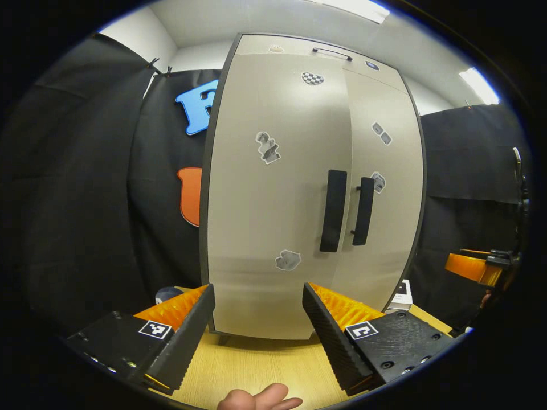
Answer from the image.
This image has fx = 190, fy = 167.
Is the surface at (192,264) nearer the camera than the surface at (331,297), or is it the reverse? the surface at (331,297)
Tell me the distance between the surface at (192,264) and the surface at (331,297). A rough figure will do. approx. 87cm
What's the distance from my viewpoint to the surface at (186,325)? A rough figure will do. approx. 7cm
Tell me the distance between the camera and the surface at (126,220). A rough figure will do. approx. 60cm
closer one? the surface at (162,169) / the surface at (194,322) the surface at (194,322)
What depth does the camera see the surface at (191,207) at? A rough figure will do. approx. 79cm
